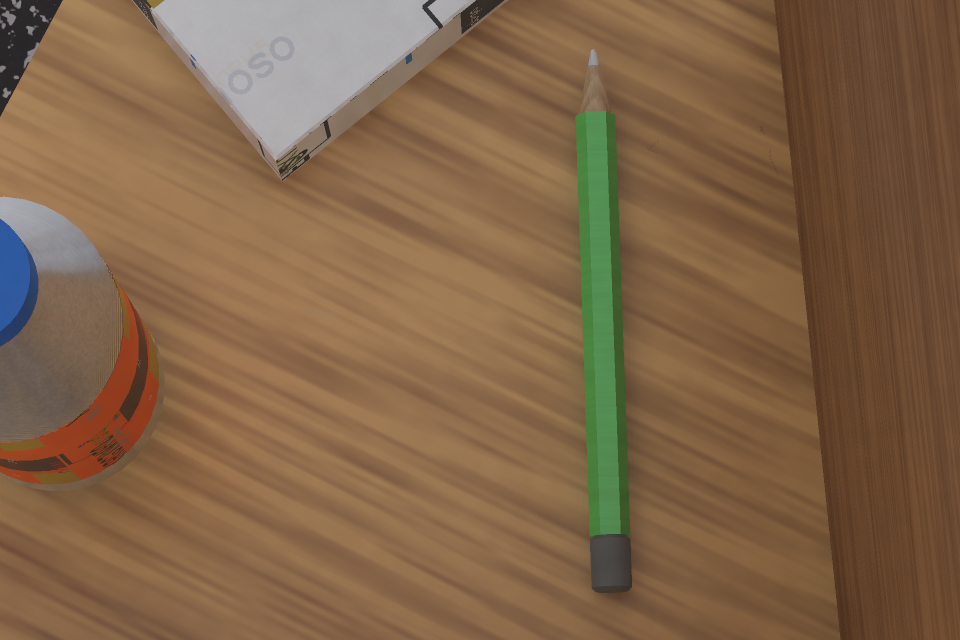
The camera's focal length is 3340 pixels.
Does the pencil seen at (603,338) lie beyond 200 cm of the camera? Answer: Nope.
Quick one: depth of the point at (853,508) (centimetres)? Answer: About 80.5 cm.
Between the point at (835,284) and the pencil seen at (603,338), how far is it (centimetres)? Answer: About 8.3 cm.
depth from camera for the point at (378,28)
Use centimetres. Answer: About 86.1 cm.
